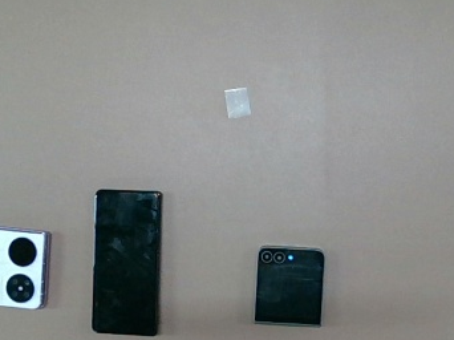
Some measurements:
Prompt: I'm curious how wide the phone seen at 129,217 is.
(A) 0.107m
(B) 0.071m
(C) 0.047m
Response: (B) 0.071m

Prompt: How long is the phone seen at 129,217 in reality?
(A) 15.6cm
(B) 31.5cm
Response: (A) 15.6cm

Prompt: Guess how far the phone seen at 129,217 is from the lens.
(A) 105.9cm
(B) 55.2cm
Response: (B) 55.2cm

